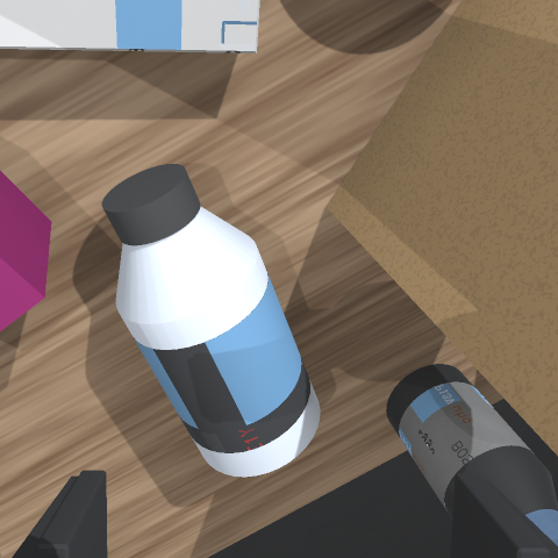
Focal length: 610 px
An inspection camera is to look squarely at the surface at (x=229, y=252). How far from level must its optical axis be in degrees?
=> 33 deg
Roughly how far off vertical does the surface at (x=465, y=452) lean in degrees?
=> 0 deg
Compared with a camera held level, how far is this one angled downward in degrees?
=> 57 deg
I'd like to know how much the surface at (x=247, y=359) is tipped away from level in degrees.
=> 17 deg
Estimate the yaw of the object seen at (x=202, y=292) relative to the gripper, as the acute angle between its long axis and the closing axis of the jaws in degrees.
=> 69 deg
